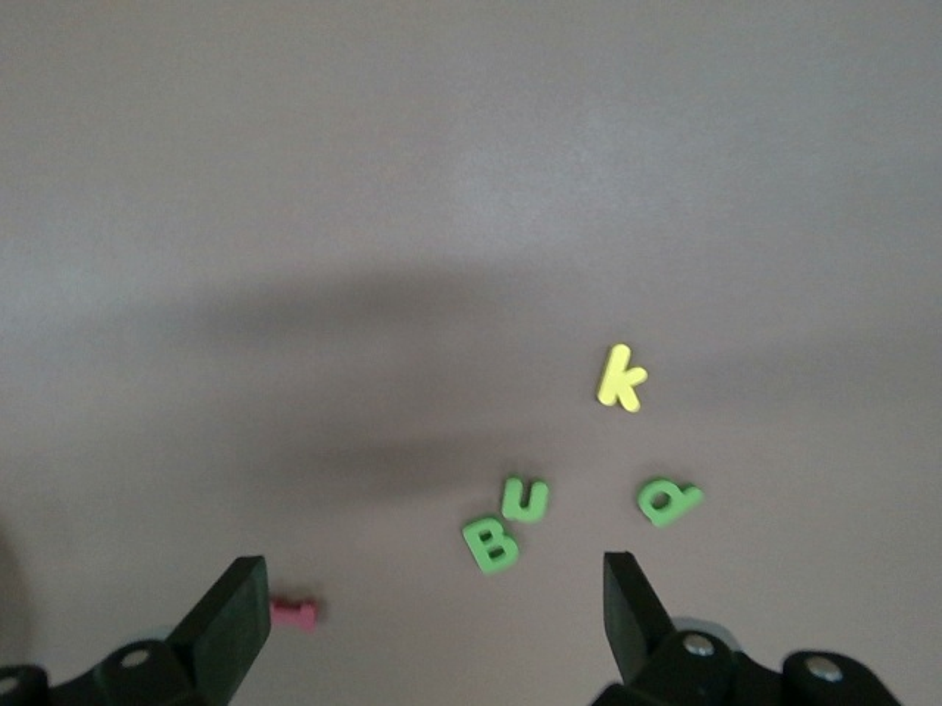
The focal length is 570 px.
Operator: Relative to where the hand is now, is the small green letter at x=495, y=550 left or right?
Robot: I'd say right.
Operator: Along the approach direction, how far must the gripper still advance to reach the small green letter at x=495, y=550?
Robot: 0.15 meters from the fingertips.
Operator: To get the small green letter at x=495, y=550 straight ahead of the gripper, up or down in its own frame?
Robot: The gripper should go down.
